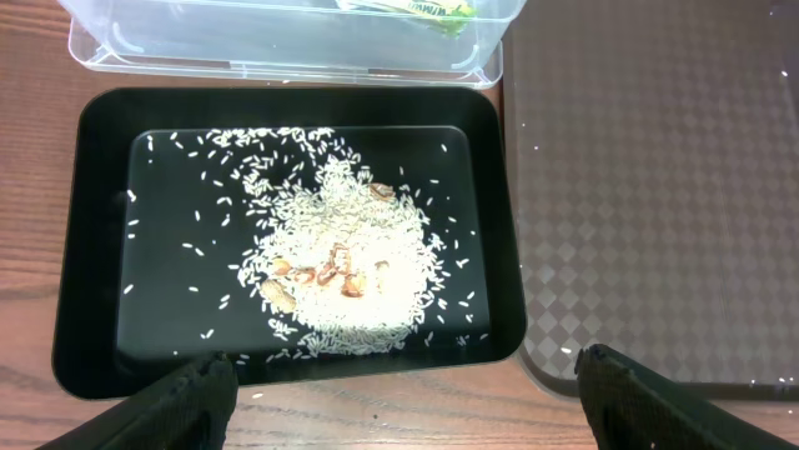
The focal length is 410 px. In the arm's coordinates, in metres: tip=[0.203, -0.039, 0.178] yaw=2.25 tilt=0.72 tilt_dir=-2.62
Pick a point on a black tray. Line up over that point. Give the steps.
Black tray: at (120, 341)
Where the gripper would land: (360, 344)
Error right in the picture ≈ -0.154 m
Error up in the picture ≈ -0.001 m
Picture right, in the arm's axes = (cos(yaw), sin(yaw)) = (cos(2.25), sin(2.25)) = (-0.628, 0.778)
Picture up, in the arm's axes = (-sin(yaw), cos(yaw)) = (-0.778, -0.628)
Move = error right * picture right + error up * picture up = -0.154 * (-0.628, 0.778) + (-0.001) * (-0.778, -0.628) = (0.097, -0.119) m
New position = tip + move = (0.203, -0.039) + (0.097, -0.119) = (0.300, -0.158) m
Length of the move = sqrt(0.097^2 + (-0.119)^2) = 0.154 m
Already lined up (within 0.02 m)? 0.154 >= 0.02, so no
